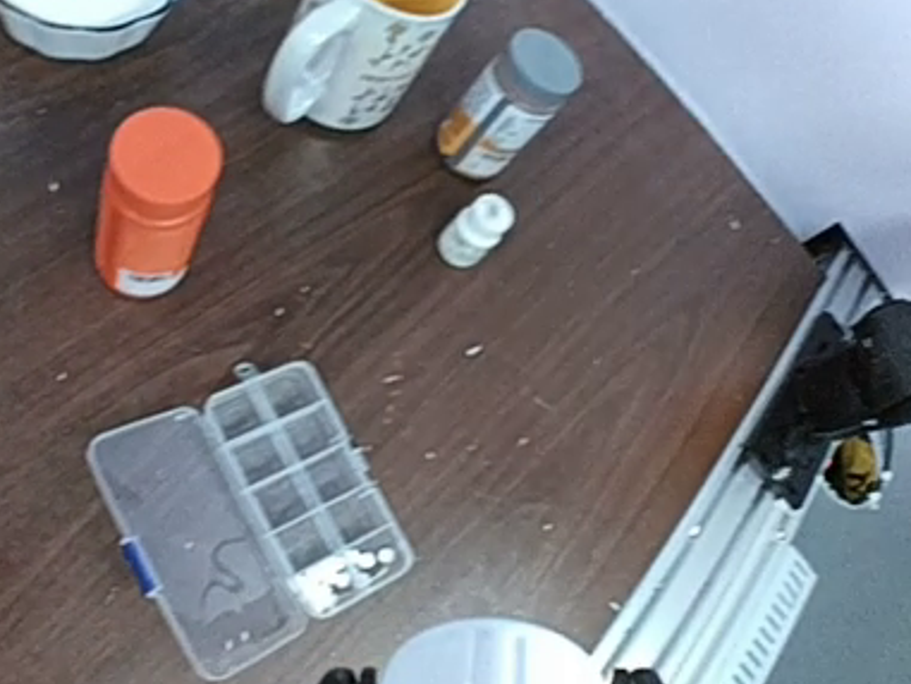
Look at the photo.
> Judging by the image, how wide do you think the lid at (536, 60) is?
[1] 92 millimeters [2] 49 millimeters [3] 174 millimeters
[2]
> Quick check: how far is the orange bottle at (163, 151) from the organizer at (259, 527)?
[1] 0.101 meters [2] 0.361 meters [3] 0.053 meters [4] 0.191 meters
[4]
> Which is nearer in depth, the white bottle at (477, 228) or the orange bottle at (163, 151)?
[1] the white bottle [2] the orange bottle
[2]
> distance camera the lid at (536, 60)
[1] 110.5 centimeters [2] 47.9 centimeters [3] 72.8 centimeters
[2]
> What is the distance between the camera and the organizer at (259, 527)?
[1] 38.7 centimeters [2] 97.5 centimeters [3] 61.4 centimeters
[1]
